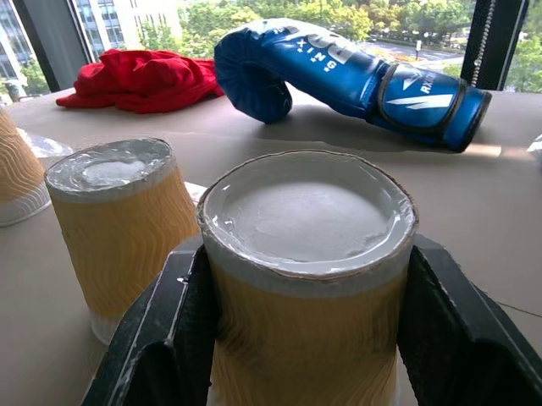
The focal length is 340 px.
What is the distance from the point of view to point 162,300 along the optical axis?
0.07 meters

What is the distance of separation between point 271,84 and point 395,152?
0.512 feet

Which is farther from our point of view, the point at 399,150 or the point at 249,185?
the point at 399,150

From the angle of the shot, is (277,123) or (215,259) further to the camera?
(277,123)

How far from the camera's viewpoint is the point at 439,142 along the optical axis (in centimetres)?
30.4

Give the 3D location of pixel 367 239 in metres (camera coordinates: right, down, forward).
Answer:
(0.022, 0.008, 0.073)

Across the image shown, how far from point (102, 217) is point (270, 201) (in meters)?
0.08

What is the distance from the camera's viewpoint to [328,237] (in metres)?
0.07

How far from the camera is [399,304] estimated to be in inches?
3.01

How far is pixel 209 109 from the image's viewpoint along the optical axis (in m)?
0.49

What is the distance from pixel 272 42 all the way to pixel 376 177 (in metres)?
0.28

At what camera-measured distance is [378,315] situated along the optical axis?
72 millimetres

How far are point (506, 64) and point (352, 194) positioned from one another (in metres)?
0.64

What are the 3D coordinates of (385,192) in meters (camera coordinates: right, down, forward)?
(0.030, -0.003, 0.084)

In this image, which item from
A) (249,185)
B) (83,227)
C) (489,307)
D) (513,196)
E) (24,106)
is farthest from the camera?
(24,106)

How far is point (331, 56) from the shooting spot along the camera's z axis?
0.32 m

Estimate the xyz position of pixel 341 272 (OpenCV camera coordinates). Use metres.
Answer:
(0.015, 0.013, 0.064)

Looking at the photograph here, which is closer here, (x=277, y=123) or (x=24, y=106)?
(x=277, y=123)

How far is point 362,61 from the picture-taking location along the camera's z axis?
0.32 m

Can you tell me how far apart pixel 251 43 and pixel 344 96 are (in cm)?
10.8

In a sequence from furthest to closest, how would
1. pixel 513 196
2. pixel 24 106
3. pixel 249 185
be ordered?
pixel 24 106, pixel 513 196, pixel 249 185

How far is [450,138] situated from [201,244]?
287 millimetres

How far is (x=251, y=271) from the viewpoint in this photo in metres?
0.07
